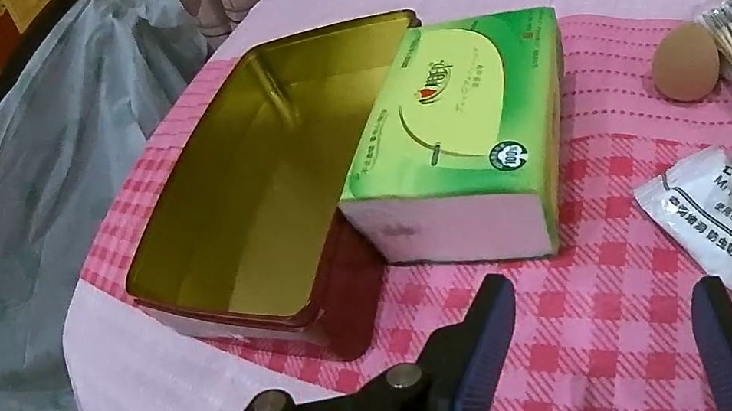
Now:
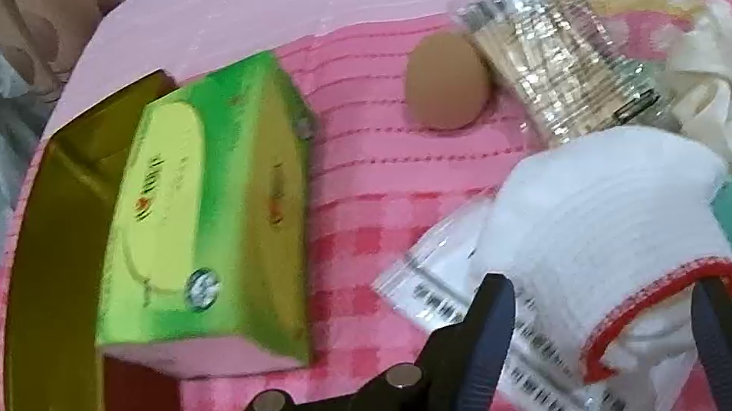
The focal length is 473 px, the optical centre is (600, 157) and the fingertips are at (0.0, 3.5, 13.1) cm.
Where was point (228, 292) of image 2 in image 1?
[535, 162]
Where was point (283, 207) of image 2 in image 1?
[556, 126]
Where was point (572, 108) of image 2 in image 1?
out of view
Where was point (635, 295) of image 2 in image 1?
out of view
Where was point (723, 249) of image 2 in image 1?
out of view
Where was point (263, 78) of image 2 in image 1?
[550, 25]
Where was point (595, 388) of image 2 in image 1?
out of view
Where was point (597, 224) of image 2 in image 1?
out of view
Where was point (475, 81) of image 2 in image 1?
[711, 67]
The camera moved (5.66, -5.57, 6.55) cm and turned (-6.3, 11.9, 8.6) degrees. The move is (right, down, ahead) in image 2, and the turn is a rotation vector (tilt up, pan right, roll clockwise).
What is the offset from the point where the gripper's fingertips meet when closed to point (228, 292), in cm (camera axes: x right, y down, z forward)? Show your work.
Match in image 1: (535, 162)
Lens distortion: too large to triangulate
Depth ≈ 11.5 cm
Right of the camera ≈ -12.3 cm
Down from the camera ≈ 4.4 cm
From the fingertips = (right, down, depth) - fingertips = (-12.3, 4.4, 11.5) - (0.0, 3.5, 13.1) = (-12.3, 0.9, -1.6) cm
Is that point where the fingertips would close? no
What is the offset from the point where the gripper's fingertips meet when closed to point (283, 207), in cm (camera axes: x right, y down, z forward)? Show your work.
Match in image 1: (556, 126)
Lens distortion: too large to triangulate
Depth ≈ 16.5 cm
Right of the camera ≈ -13.3 cm
Down from the camera ≈ 2.1 cm
From the fingertips = (right, down, depth) - fingertips = (-13.3, 2.1, 16.5) - (0.0, 3.5, 13.1) = (-13.3, -1.4, 3.4) cm
Is that point where the fingertips would close? no
